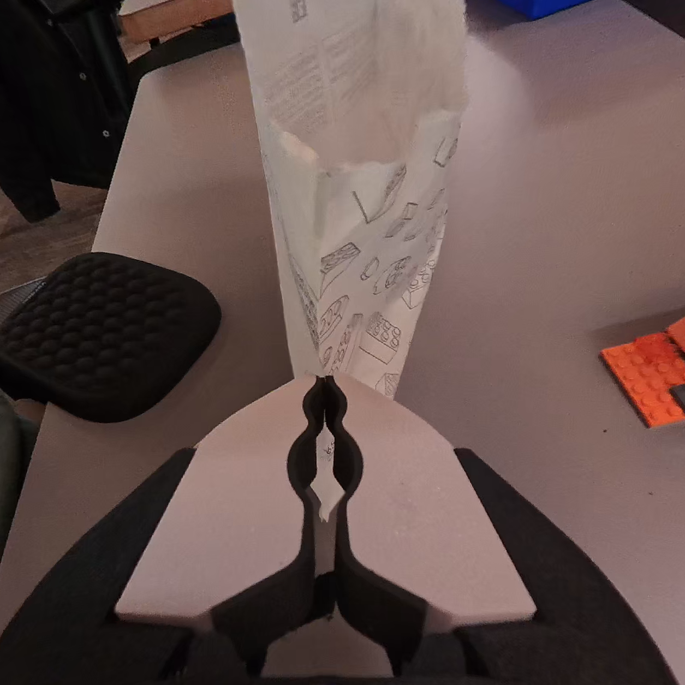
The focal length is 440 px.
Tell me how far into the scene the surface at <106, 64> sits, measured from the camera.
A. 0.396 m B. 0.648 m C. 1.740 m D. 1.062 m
D. 1.062 m
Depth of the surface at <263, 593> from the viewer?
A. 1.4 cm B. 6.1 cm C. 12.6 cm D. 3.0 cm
B. 6.1 cm
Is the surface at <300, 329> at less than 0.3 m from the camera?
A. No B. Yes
B. Yes
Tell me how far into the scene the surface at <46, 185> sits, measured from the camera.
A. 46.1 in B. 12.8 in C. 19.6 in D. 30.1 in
A. 46.1 in
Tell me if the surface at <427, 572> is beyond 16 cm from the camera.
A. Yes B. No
B. No
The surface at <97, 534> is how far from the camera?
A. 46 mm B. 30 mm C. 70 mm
C. 70 mm
